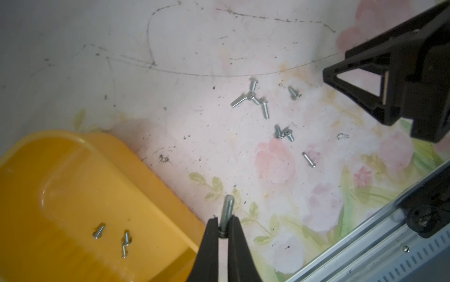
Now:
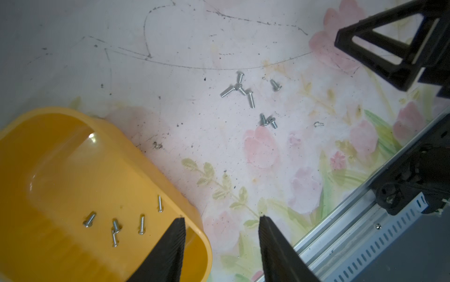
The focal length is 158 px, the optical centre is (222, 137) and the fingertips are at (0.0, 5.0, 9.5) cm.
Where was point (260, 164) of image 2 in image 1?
[273, 179]
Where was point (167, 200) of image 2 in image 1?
[165, 220]
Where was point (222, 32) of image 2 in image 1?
[234, 33]
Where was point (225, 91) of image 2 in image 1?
[236, 101]
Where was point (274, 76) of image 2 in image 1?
[292, 82]
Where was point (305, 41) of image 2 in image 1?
[331, 40]
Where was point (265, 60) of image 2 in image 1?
[283, 63]
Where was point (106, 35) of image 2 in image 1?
[108, 42]
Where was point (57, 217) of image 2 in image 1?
[68, 228]
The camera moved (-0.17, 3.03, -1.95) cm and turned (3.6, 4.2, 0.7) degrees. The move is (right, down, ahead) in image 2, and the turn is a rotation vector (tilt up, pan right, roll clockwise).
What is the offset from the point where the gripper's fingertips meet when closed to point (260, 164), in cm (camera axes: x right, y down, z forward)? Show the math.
Same point in image 1: (273, 179)
Lens distortion: small
With the camera's turn undone = (273, 179) rotated by (-3.6, -4.2, -0.7) degrees = (262, 188)
Parallax in y = 188 - 164 = 24 px
Pixels from centre = 188 - 137 = 51 px
Depth = (focal length · move down - pixels from centre · move ahead) / parallax = (158 · 3.03 - 51 · (-1.95)) / 24 = (478.74 - (-99.45)) / 24 = 578.19 / 24 = 24.1 cm
Right of the camera ≈ 5.8 cm
Down from the camera ≈ 3.8 cm
Offset = (right, down, depth) - fingertips = (5.8, 3.8, 24.1) - (0.0, 5.0, 9.5) = (5.8, -1.2, 14.6) cm
Between the fingers? no
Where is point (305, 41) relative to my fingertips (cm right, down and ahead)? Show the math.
Same point in image 1: (331, 40)
Lens distortion: small, but non-square pixels can throw off triangulation
Estimated depth ≈ 23.7 cm
Right of the camera ≈ 12.4 cm
Down from the camera ≈ -13.5 cm
Offset = (right, down, depth) - fingertips = (12.4, -13.5, 23.7) - (0.0, 5.0, 9.5) = (12.4, -18.5, 14.2) cm
Between the fingers? no
